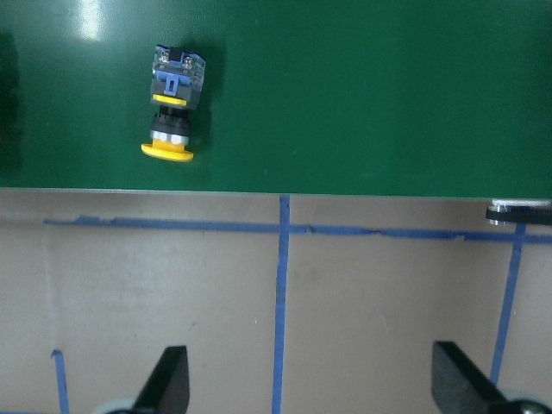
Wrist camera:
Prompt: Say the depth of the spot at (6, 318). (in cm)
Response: From the viewpoint of this photo, the spot at (6, 318) is 44.0 cm away.

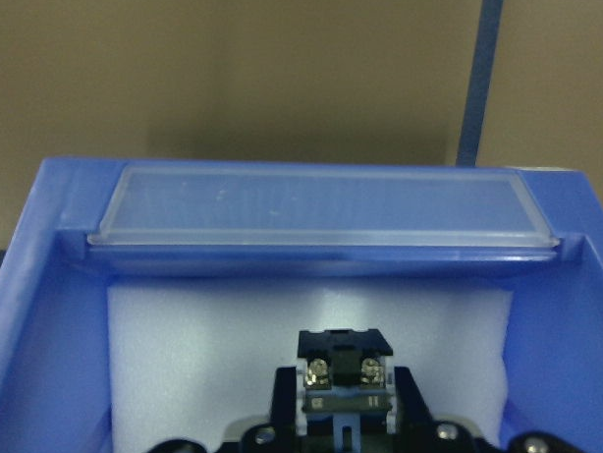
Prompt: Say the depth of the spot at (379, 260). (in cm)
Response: From the viewpoint of this photo, the spot at (379, 260) is 15.4 cm away.

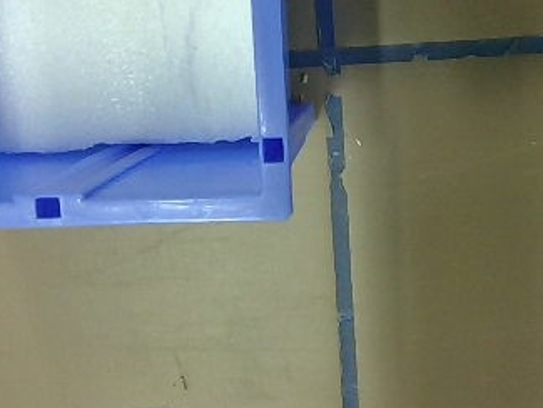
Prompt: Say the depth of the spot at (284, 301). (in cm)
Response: From the viewpoint of this photo, the spot at (284, 301) is 47.7 cm away.

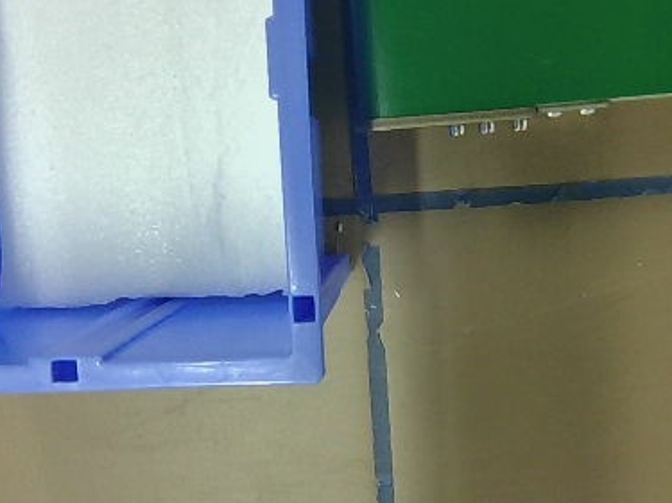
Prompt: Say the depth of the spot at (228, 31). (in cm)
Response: From the viewpoint of this photo, the spot at (228, 31) is 41.5 cm away.

